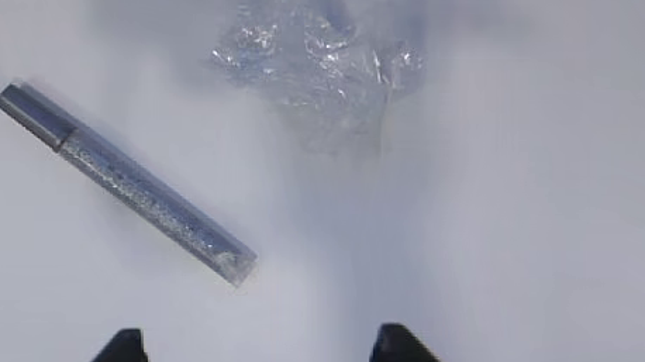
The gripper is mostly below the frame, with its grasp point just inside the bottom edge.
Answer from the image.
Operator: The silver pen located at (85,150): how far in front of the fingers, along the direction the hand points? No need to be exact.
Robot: 18cm
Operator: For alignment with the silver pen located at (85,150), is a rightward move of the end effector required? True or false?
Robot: False
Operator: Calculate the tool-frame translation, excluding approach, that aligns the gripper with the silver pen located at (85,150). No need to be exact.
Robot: Left by 7cm, down by 3cm
